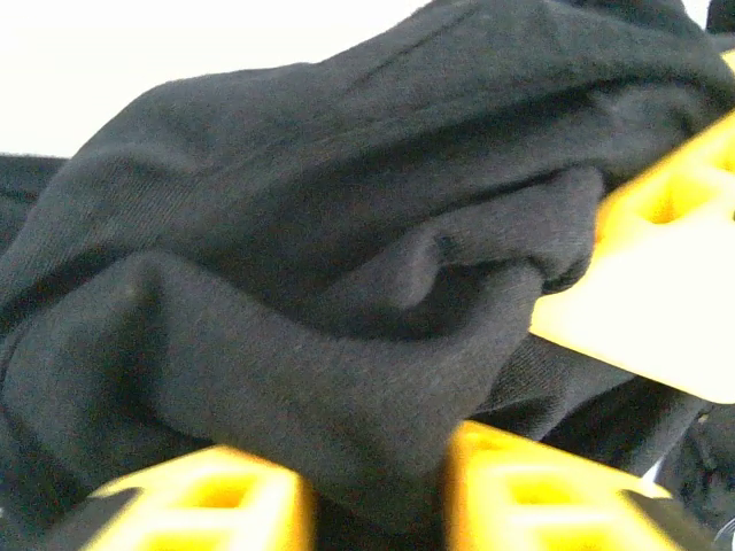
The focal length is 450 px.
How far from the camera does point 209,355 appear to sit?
0.240 feet

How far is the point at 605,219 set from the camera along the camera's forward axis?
75 mm

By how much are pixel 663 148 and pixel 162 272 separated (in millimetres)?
91

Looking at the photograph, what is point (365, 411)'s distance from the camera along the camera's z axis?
0.066 meters

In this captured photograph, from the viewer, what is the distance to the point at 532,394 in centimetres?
8.5

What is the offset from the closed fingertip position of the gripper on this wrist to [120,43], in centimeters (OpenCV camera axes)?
(-16.1, -18.3, 18.9)

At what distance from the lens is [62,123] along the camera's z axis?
0.254m

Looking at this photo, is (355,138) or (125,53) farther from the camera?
(125,53)

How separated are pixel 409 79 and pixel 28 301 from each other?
3.11 inches

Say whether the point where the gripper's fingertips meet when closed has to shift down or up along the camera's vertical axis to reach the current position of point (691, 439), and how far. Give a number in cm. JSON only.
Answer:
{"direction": "down", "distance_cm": 9.1}

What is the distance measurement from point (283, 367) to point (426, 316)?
24 mm

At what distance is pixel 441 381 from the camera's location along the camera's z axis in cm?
6.6

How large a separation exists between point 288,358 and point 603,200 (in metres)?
0.061

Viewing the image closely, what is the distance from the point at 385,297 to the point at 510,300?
2.0 cm

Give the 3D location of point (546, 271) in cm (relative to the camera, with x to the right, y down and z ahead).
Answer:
(2.8, -0.1, 7.2)

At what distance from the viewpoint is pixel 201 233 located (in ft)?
0.255

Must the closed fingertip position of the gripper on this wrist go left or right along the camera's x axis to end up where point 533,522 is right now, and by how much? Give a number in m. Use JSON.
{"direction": "right", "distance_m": 0.019}

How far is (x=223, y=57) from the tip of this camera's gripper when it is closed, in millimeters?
301

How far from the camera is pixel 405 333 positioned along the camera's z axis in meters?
0.072

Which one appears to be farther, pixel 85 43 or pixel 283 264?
pixel 85 43

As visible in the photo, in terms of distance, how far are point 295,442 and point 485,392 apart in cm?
3.0

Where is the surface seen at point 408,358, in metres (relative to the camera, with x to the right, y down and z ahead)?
(0.005, 0.012, 0.067)

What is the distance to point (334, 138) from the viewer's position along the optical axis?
0.074m

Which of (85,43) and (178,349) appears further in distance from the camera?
(85,43)

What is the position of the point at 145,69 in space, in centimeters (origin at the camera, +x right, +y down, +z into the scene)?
(-14.4, -13.1, 28.3)
